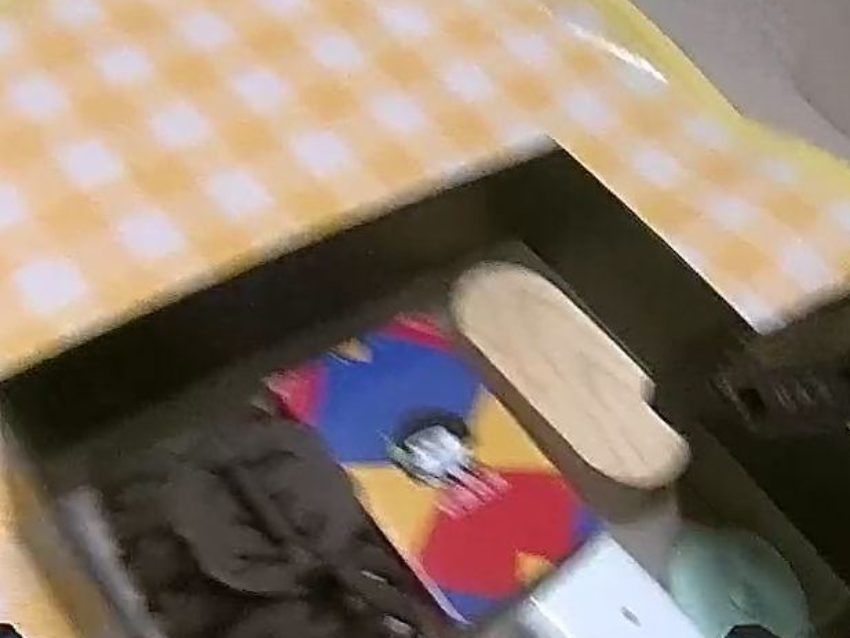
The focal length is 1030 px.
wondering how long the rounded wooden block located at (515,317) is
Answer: 9.6 centimetres.
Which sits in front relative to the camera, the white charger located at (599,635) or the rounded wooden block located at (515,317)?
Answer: The white charger.
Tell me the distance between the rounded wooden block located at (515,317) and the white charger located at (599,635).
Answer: 11.2 centimetres.
